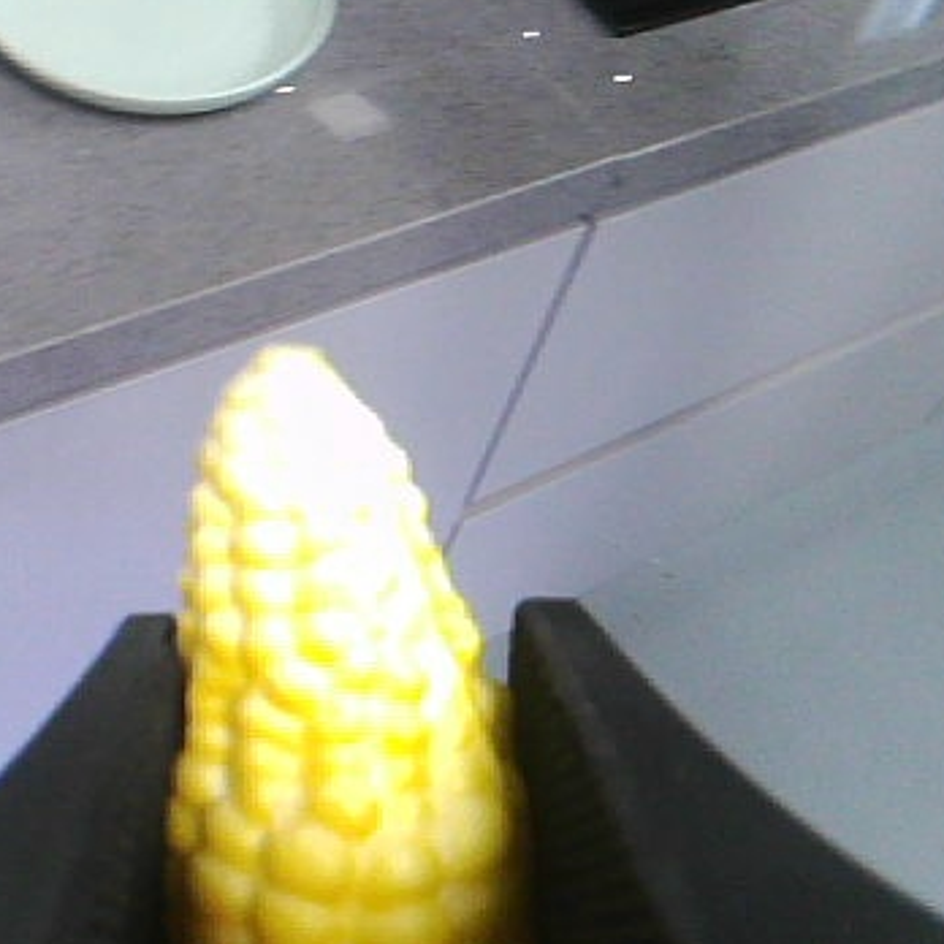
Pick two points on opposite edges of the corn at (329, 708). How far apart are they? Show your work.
Actual size ≈ 2.3 cm
Edges: (188, 708), (505, 708)
Size in the image = 505 - 188 = 317 px
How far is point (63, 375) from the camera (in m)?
0.620
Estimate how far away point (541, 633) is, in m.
0.106
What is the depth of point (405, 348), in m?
0.782
